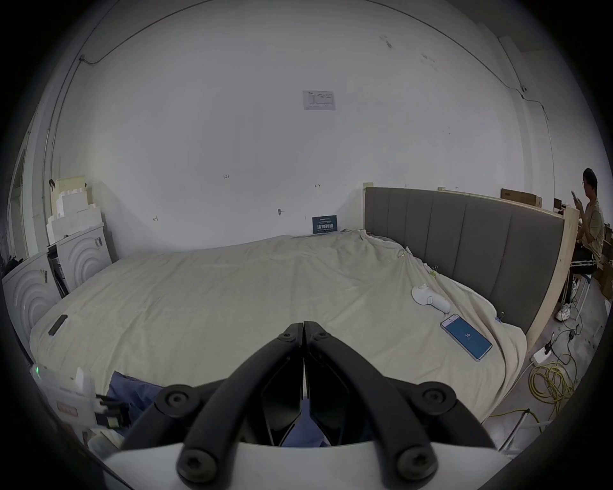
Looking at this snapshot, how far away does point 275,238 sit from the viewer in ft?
4.023

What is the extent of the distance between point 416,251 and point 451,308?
0.336m

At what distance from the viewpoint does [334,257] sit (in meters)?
0.795

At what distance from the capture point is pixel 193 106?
88.4 centimetres

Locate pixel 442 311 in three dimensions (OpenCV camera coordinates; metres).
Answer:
(0.376, 0.184, 0.392)

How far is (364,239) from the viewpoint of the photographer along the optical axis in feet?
3.136

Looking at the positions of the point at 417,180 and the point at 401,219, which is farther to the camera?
the point at 417,180

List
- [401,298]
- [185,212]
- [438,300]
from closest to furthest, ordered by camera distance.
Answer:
1. [438,300]
2. [401,298]
3. [185,212]

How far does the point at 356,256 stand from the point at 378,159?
0.887 metres

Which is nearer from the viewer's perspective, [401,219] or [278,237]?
[401,219]

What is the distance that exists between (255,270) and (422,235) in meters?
0.704

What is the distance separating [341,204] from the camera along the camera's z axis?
4.179 ft

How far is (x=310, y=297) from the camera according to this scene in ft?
1.782

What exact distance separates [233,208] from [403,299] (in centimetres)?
113.3

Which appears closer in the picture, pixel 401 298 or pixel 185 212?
pixel 401 298

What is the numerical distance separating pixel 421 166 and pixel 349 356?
171.3 cm

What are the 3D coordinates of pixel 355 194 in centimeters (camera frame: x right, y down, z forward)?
(35.9, -37.2, 126.5)

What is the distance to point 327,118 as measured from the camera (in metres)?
1.069

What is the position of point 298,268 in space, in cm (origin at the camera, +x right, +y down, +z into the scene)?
(-3.3, 9.2, 73.4)

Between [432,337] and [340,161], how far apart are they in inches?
46.43

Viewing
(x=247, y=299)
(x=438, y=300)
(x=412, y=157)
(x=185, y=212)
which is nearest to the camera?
(x=438, y=300)

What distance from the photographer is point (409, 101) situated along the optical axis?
107.0cm

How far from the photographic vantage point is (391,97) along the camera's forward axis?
104.8 centimetres
